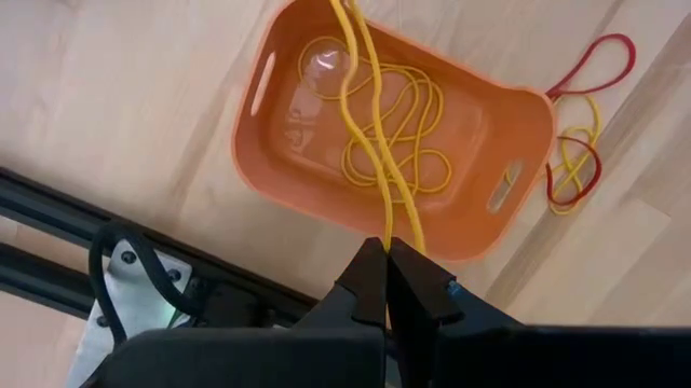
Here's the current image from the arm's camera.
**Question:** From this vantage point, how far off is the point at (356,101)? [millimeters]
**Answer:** 223 mm

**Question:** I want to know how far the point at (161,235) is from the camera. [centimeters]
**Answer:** 24.0 cm

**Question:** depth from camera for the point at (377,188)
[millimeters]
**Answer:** 236 mm

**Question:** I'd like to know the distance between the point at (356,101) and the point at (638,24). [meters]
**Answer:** 0.190 m

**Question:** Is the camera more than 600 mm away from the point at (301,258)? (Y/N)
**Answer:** N

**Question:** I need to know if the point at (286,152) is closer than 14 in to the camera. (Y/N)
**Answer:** Y

